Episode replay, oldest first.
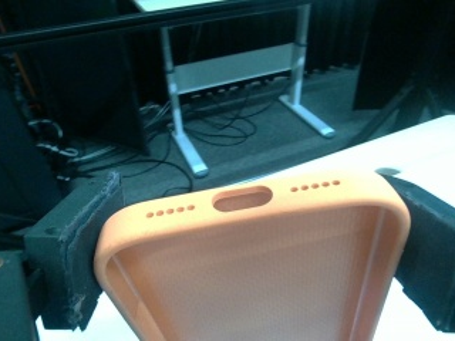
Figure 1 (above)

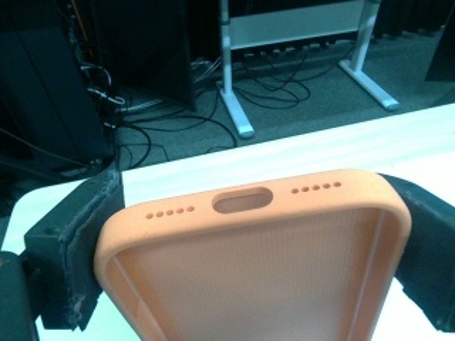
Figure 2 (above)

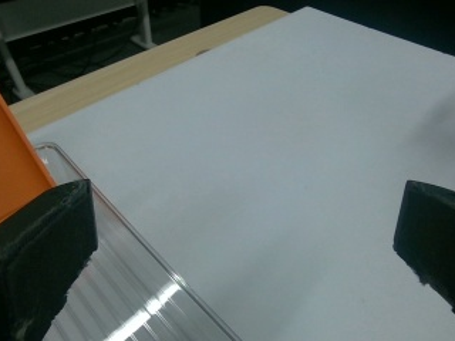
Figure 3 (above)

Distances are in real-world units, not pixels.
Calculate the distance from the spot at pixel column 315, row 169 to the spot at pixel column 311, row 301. 12.9 centimeters
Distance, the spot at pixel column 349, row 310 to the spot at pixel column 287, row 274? 4.6 centimeters
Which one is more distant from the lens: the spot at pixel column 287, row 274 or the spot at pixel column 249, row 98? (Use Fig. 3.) the spot at pixel column 249, row 98
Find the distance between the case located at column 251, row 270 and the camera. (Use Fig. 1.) 7.7 centimeters
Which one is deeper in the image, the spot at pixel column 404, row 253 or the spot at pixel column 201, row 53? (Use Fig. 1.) the spot at pixel column 201, row 53
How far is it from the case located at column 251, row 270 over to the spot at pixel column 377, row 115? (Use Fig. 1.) 165.6 centimeters
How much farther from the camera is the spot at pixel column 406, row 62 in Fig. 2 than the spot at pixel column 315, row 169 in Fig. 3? 152.8 centimeters
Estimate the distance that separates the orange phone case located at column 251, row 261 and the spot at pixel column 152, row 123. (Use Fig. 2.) 152.9 centimeters
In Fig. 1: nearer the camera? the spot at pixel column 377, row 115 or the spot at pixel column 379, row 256 the spot at pixel column 379, row 256
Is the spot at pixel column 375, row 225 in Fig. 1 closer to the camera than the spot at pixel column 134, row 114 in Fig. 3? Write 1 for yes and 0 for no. 1
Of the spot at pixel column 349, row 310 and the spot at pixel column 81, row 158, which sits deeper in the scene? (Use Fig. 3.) the spot at pixel column 81, row 158
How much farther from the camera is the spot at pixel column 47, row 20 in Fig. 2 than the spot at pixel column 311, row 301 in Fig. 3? 66.0 centimeters
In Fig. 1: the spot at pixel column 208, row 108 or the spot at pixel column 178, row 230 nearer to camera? the spot at pixel column 178, row 230
